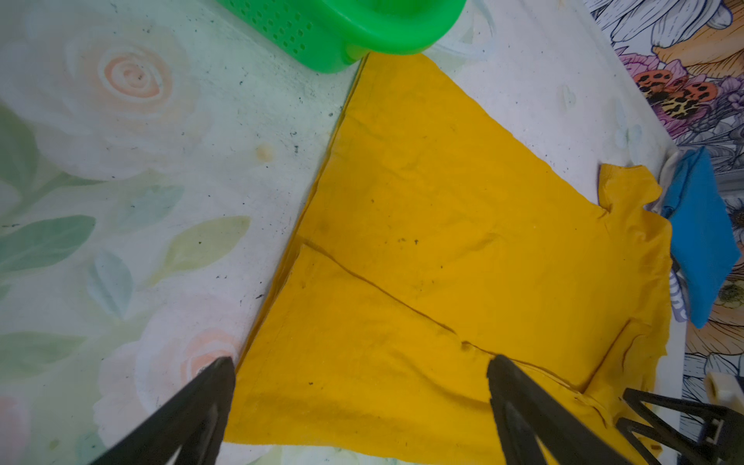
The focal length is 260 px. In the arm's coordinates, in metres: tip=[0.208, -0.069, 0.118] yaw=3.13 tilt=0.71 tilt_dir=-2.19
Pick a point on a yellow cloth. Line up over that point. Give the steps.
Yellow cloth: pixel (450, 257)
Going straight down, the gripper lands at: (297, 314)
Error right in the image ~ 0.151 m
Error up in the image ~ 0.036 m
Image right, in the arm's axes = (cos(yaw), sin(yaw)) = (cos(3.13), sin(3.13)) = (-1.000, 0.012)
Image up, in the arm's axes = (-sin(yaw), cos(yaw)) = (-0.012, -1.000)
Move = error right * image right + error up * image up = 0.151 * (-1.000, 0.012) + 0.036 * (-0.012, -1.000) = (-0.151, -0.034) m
Goal = tip + move = (0.208, -0.069) + (-0.151, -0.034) = (0.057, -0.103) m
Length of the move = sqrt((-0.151)**2 + (-0.034)**2) = 0.155 m
Lined up before the move (within 0.02 m)? 0.155 >= 0.02, so no
